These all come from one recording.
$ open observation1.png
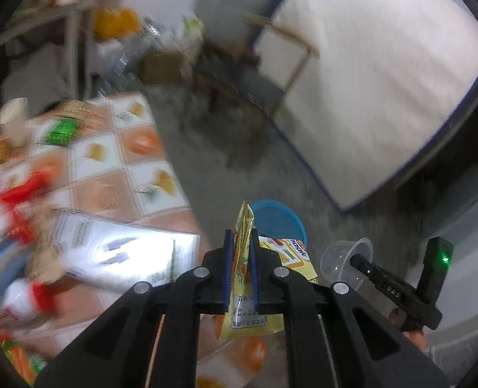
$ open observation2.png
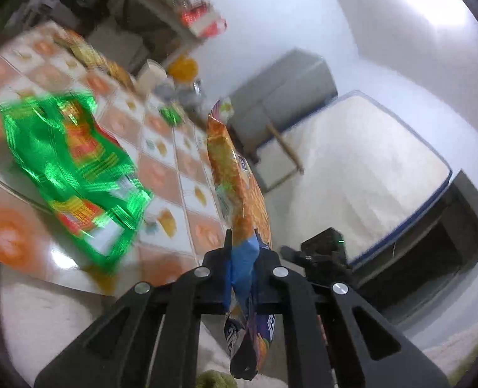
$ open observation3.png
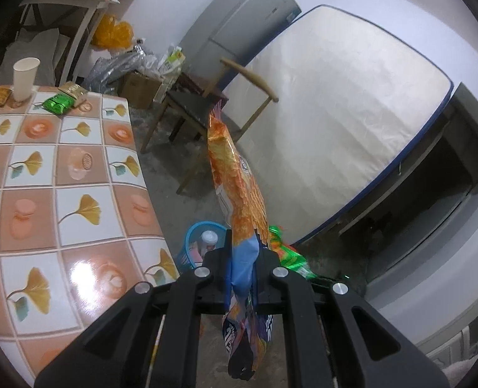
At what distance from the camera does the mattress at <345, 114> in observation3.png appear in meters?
Estimated at 1.048m.
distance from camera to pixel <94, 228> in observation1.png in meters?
The depth is 0.178m.
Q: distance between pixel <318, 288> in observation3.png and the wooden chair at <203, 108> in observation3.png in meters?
Somewhere around 1.038m.
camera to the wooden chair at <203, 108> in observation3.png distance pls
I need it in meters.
0.952m.
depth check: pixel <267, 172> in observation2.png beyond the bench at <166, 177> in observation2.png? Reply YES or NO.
YES
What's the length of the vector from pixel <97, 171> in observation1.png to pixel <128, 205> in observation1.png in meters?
Somewhere around 0.085m.
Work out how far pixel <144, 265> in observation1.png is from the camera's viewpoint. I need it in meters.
0.181m, roughly.
